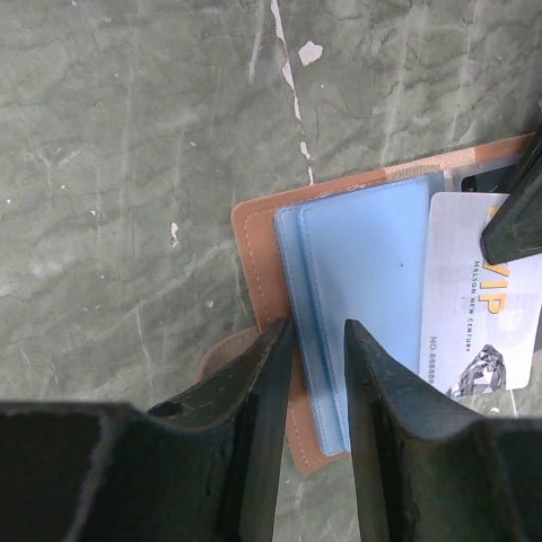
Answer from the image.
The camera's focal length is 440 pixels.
Q1. How far is the white credit card displaced sideways from the gripper fingers? Report lengths in meters.
A1. 0.063 metres to the right

Q2. Robot self-check: advance 0.01 metres in gripper direction; still short of the white credit card?
A2. yep

